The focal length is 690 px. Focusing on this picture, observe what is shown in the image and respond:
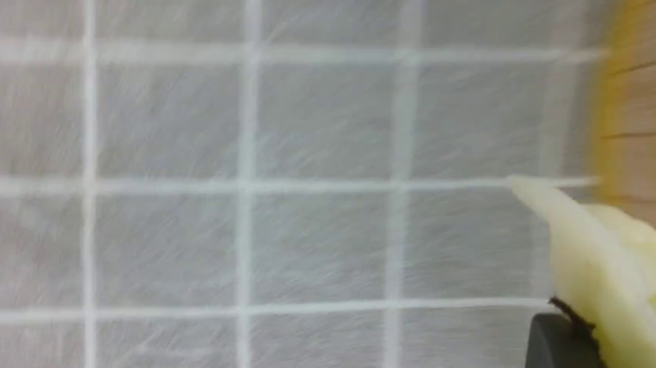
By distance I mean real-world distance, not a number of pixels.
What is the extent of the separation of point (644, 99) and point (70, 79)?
0.16 meters

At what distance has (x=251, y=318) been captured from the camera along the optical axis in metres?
0.22

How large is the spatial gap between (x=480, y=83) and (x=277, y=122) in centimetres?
6.3

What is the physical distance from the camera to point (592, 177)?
213mm

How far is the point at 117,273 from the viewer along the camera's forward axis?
0.713 feet

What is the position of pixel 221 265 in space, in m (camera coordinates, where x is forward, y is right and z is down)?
(0.217, -0.033, 0.025)

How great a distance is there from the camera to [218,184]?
21.4cm

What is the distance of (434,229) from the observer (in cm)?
21.6

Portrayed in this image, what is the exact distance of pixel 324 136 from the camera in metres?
0.21

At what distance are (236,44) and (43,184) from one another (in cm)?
7.2

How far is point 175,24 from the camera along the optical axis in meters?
0.21

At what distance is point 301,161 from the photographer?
21.3 centimetres

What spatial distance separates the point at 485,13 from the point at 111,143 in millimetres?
119

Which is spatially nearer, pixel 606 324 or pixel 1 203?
pixel 606 324

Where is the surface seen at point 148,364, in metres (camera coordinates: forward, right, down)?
(0.221, -0.056, 0.057)

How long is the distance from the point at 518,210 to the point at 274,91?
8.4 centimetres

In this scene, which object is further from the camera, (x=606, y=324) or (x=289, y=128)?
(x=289, y=128)

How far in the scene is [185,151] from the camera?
8.38 inches

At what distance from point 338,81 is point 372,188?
34 mm

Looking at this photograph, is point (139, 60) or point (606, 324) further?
point (139, 60)

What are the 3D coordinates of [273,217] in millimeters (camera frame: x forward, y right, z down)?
(215, -17, 10)
